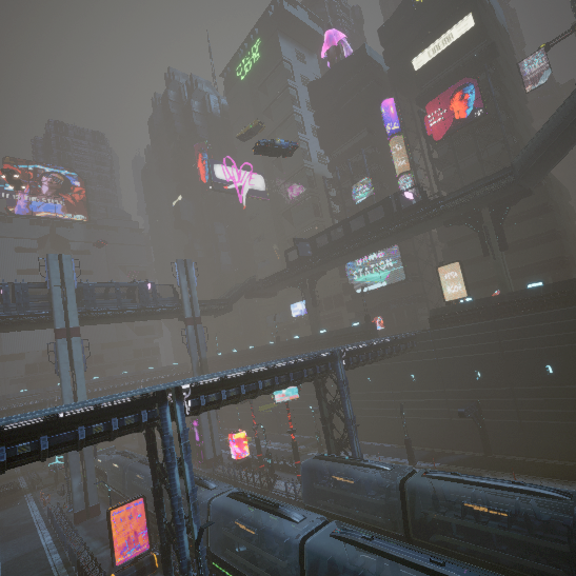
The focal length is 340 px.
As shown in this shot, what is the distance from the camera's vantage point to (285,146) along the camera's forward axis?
33.7 m

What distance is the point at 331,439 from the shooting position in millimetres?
27383

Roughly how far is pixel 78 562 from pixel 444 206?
41.9 m

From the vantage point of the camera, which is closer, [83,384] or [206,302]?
[83,384]

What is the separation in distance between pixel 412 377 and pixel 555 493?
2240cm

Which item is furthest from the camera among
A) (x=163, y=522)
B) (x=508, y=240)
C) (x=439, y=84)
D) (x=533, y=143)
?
(x=439, y=84)

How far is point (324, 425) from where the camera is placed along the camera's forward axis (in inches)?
1071

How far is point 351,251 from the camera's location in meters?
42.4

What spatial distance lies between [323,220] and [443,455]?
156 feet

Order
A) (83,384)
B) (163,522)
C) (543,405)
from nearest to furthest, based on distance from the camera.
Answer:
1. (163,522)
2. (543,405)
3. (83,384)

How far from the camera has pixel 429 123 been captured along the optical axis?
43.3 meters

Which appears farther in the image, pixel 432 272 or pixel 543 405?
pixel 432 272

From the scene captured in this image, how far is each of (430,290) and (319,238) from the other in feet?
80.1

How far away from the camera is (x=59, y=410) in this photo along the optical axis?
13844 mm

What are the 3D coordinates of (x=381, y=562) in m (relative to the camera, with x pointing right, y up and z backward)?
(3.70, -10.86, -12.60)

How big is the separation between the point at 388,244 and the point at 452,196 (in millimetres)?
10569

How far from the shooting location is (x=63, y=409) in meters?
13.9

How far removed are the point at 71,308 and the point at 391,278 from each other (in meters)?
40.2

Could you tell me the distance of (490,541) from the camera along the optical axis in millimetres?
16189

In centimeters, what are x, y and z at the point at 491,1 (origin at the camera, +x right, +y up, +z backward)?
(2779, 3888, -4800)

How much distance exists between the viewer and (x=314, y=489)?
2340 cm

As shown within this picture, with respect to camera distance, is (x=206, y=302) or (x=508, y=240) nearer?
(x=508, y=240)

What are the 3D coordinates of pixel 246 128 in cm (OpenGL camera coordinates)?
(-563, 2184, -4816)
